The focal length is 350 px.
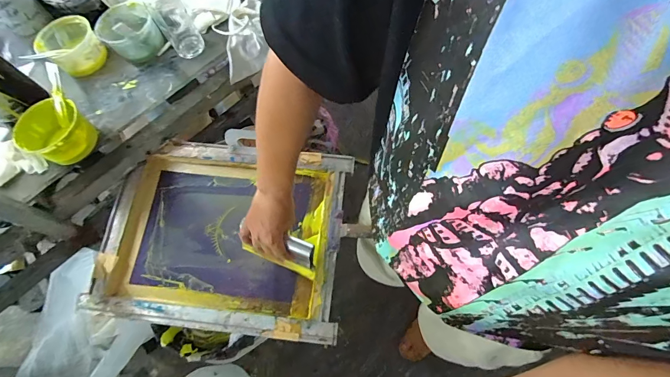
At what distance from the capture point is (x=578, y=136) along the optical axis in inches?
7.32

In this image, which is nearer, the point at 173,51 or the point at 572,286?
the point at 572,286

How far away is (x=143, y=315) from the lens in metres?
0.660

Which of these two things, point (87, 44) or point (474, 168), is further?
point (87, 44)

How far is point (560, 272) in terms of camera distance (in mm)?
250

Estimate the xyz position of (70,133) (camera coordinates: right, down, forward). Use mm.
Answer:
(-472, -99, 625)

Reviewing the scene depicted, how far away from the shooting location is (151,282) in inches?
27.85

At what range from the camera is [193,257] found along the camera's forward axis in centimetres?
72.2

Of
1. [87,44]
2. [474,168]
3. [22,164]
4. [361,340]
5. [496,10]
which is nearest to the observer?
[496,10]

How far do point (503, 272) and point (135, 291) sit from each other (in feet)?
2.255

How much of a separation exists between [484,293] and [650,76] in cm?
21.9

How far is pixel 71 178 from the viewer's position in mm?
686

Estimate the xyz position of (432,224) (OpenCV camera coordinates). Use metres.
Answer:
(0.087, 0.032, 0.310)

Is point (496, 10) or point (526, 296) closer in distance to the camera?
point (496, 10)

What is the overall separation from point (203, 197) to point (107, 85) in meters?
0.312

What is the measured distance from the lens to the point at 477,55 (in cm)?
19.0

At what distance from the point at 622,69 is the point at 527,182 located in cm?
8.2

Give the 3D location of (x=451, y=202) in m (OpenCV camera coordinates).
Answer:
(0.094, 0.011, 0.281)

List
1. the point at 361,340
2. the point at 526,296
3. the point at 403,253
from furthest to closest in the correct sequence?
the point at 361,340
the point at 403,253
the point at 526,296

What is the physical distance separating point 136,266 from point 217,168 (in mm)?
257

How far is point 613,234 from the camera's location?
213 millimetres

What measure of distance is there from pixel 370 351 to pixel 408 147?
1.125 meters

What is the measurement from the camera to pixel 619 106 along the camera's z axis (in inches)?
6.57
